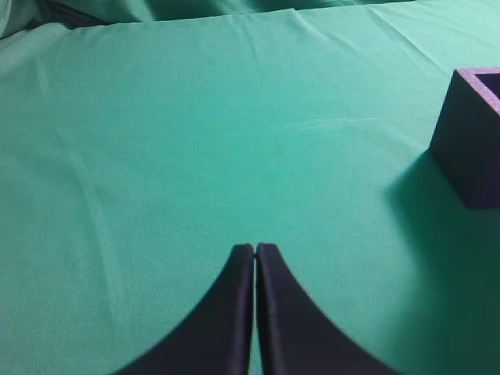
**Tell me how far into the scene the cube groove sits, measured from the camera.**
About 28.8cm

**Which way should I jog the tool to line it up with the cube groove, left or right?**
Right

